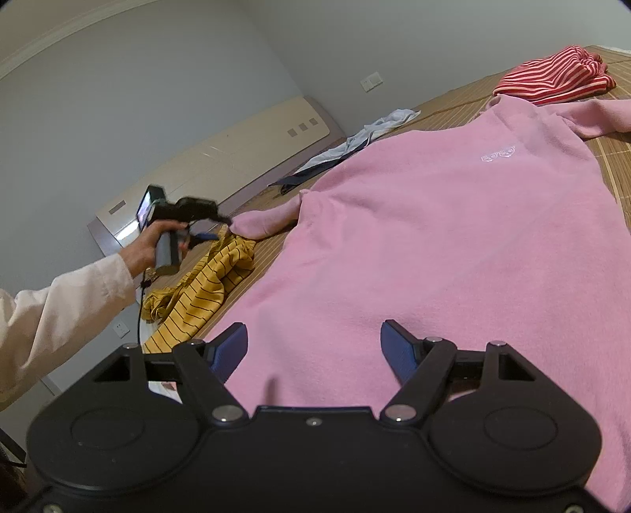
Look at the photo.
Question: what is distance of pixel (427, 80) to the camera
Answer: 147 centimetres

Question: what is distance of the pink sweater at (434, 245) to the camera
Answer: 18 centimetres

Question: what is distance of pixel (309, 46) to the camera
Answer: 180 centimetres

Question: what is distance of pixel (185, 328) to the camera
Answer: 37 centimetres

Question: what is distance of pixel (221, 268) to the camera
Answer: 42 centimetres

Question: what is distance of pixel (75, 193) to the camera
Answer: 128 centimetres

